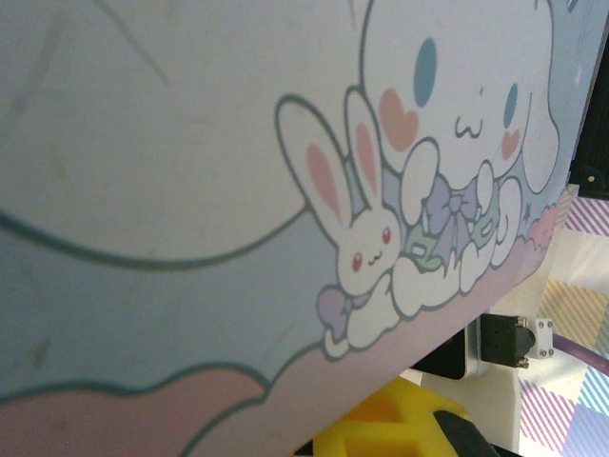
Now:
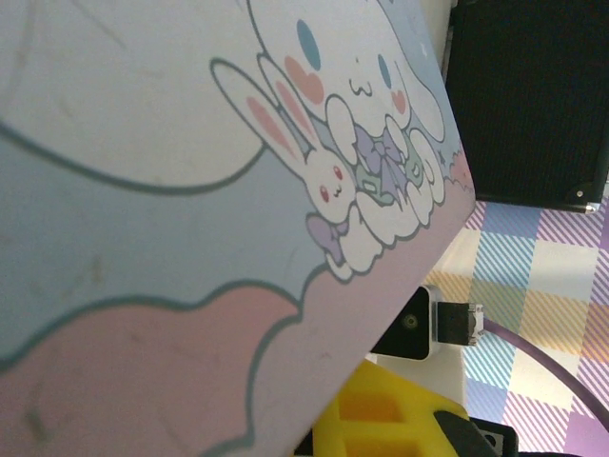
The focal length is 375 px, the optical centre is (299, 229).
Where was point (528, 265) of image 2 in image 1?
out of view
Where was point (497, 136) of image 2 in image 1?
out of view
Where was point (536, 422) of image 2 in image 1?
out of view
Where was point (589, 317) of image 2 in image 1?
out of view
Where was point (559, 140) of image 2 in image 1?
out of view
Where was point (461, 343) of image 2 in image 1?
moved
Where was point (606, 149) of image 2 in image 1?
out of view
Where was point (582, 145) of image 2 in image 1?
out of view
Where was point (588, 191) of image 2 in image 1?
out of view
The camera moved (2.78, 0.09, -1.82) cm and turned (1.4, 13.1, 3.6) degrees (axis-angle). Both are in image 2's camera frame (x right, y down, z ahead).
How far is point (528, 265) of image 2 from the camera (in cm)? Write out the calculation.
In image 1: out of view, so can't triangulate
Depth by eye ~ 64.6 cm
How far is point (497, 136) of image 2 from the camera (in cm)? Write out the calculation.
In image 1: out of view, so can't triangulate
Depth by eye ~ 50.4 cm
